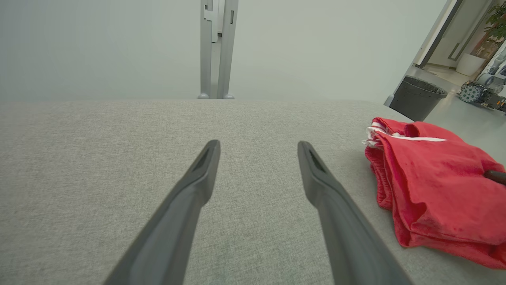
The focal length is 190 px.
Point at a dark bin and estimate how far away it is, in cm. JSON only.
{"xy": [417, 96], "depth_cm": 103.0}
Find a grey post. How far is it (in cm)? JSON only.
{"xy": [206, 58], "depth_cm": 60.9}
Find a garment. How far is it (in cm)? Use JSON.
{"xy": [435, 185], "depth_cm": 19.8}
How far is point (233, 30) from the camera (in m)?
0.578
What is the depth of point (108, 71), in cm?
53.2
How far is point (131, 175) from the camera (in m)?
0.197
